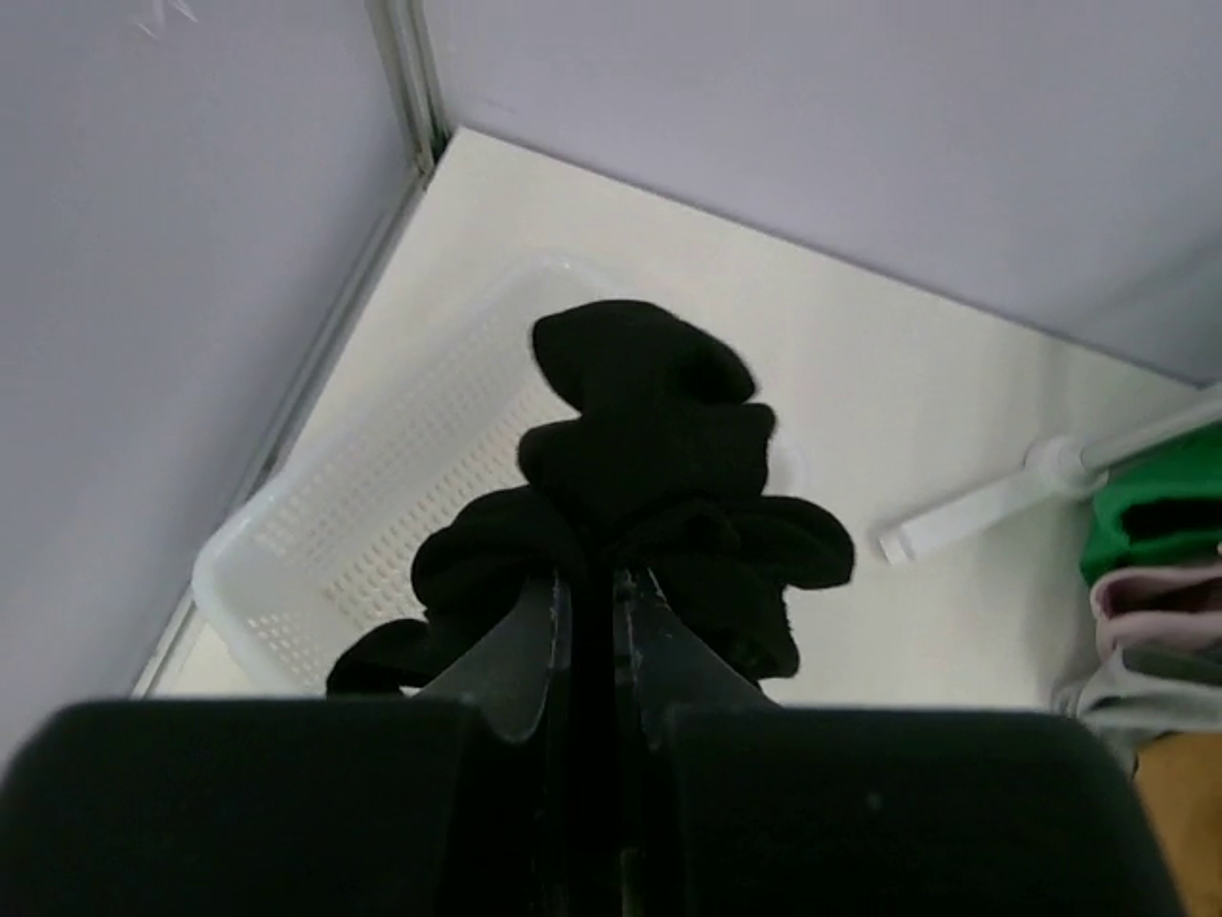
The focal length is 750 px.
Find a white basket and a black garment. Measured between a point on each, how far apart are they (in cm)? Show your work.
White basket: pixel (308, 568), depth: about 54.2 cm
Black garment: pixel (652, 482), depth: about 14.6 cm
Offset across the image: about 24.2 cm
Depth offset = 54.2 - 14.6 = 39.6 cm
Straight-line distance = sqrt(offset across the image^2 + depth offset^2) = sqrt(24.2^2 + 39.6^2) = 46.4 cm
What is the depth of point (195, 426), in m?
0.534
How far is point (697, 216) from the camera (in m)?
0.695
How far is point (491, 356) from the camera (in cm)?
57.5
